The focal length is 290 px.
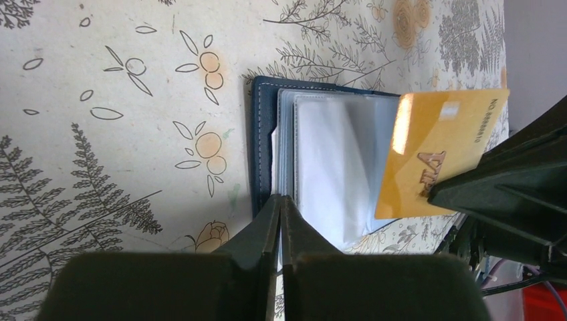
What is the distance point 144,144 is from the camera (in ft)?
0.363

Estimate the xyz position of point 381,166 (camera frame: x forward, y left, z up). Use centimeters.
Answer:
(20.3, -6.8, -0.2)

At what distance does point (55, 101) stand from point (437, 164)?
0.573 feet

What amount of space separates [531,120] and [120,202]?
2.335 ft

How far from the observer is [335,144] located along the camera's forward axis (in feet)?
0.549

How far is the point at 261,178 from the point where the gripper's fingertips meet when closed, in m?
0.016

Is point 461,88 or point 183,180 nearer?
point 183,180

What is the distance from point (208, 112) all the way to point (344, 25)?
120 millimetres

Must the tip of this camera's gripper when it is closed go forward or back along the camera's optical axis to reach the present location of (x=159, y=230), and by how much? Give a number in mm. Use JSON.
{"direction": "back", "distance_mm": 34}

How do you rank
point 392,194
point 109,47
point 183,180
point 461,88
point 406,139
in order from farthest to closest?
point 461,88, point 392,194, point 406,139, point 183,180, point 109,47

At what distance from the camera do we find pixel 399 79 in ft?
0.802

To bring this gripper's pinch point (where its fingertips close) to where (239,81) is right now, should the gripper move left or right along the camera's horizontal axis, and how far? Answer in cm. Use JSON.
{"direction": "left", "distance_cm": 2.0}

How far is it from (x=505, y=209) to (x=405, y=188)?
65mm

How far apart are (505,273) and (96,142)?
641mm

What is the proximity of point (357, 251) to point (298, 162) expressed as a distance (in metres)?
0.100

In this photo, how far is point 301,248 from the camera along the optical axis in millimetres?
80

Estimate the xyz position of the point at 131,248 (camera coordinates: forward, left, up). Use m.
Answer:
(0.109, 0.059, -0.032)

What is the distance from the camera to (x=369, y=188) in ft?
0.643

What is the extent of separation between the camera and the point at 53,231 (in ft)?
0.304

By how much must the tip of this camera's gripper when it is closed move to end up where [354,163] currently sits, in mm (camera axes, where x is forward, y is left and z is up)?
(32, -46, 19)

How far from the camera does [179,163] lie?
12.0cm

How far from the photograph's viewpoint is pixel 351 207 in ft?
0.602

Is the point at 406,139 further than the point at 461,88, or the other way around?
the point at 461,88

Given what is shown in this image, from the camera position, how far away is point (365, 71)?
20.9 centimetres

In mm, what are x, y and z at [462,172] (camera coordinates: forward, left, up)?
(165, -103, -5)

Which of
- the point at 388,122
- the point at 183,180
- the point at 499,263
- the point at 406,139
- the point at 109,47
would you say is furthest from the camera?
the point at 499,263

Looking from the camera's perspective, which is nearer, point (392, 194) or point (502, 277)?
point (392, 194)
